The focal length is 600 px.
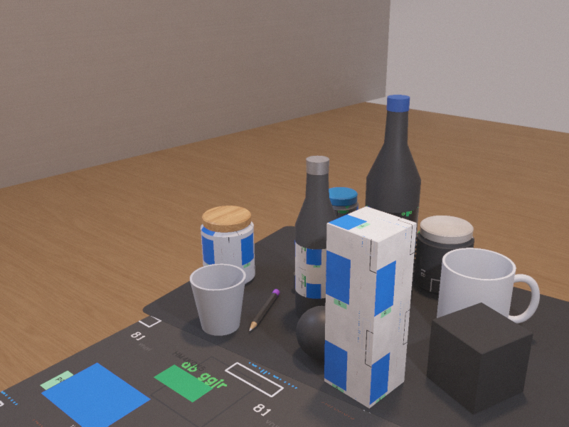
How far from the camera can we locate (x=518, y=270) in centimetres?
274.5

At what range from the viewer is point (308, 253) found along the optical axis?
0.806 metres

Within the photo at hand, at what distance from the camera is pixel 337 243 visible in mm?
644

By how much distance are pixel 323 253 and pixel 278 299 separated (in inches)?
5.57

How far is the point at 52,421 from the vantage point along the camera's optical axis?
0.668 metres

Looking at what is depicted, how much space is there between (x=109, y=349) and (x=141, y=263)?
210.2 cm

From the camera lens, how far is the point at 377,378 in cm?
67.5

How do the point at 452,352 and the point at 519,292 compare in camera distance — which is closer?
the point at 452,352

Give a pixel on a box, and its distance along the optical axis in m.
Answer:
(368, 302), 0.636 m

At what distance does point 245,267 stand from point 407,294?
1.067 ft

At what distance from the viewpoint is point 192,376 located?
739 mm

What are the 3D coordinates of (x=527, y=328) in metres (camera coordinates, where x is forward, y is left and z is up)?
(0.827, -0.334, -0.158)

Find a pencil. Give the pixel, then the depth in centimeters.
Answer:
(264,309), 86.4 centimeters

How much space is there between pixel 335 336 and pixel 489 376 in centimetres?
17.3

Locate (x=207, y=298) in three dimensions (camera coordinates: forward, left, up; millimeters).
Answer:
(789, 101, -111)

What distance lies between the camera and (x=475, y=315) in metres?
0.708

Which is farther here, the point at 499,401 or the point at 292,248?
the point at 292,248

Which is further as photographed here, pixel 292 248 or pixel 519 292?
pixel 292 248

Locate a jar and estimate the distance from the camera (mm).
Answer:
[229,238], 901 mm

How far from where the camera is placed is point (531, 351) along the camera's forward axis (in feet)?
2.555
